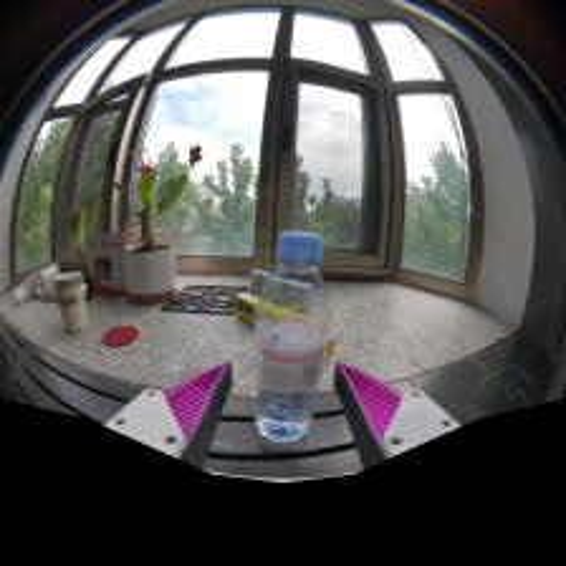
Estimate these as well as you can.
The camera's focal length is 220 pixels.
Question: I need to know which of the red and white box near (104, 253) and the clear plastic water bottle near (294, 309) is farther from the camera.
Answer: red and white box

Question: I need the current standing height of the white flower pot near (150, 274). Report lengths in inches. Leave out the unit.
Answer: 5.6

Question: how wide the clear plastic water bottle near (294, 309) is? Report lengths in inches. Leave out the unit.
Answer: 2.1

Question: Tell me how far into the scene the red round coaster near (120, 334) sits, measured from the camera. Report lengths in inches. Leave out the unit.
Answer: 14.1

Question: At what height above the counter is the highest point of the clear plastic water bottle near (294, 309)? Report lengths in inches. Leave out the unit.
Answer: 8.3

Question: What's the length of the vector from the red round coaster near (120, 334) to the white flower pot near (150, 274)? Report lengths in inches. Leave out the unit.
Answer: 8.5

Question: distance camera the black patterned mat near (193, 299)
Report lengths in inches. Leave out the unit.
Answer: 24.0

